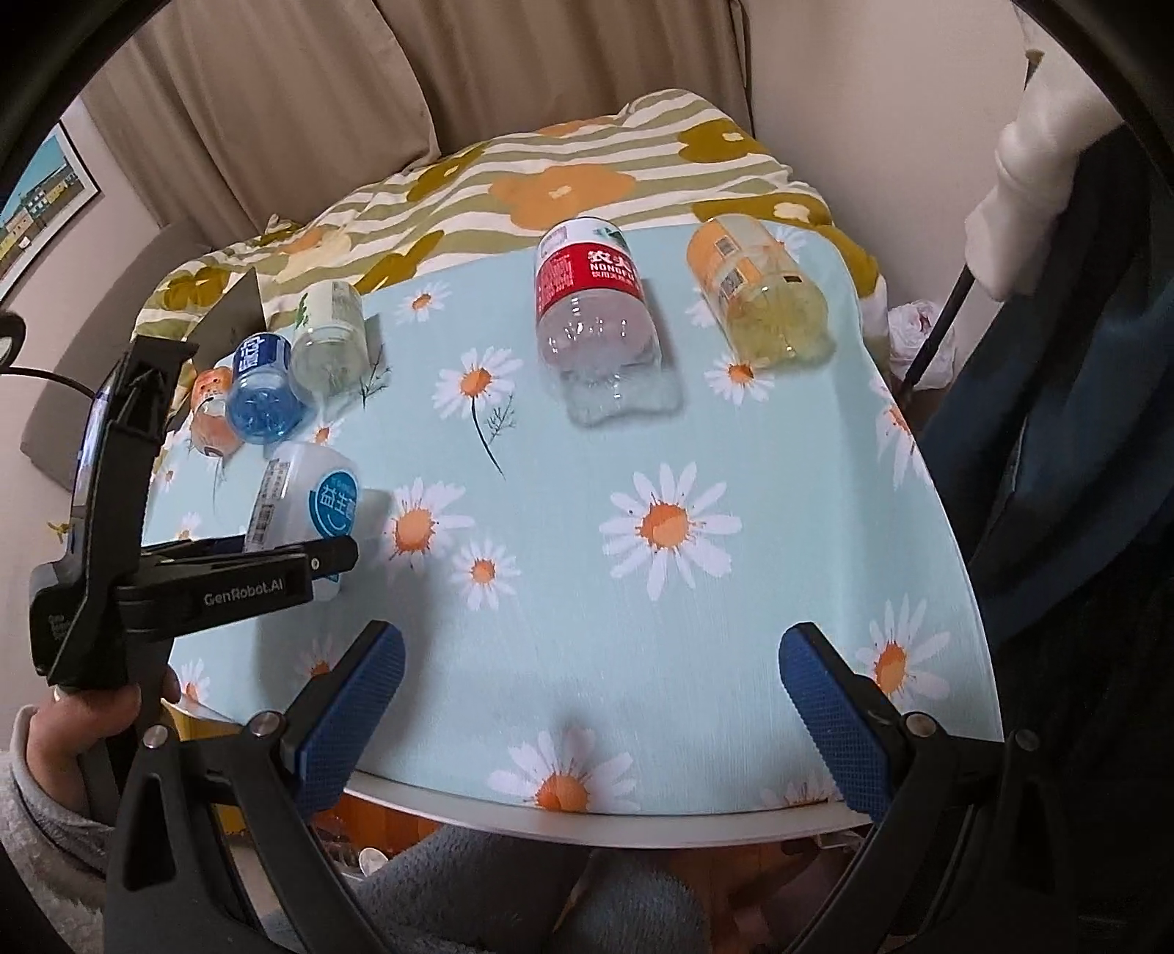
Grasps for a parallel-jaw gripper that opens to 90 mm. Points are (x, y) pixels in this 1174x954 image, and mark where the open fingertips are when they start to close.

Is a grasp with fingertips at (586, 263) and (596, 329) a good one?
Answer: No

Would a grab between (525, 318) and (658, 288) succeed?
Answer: Yes

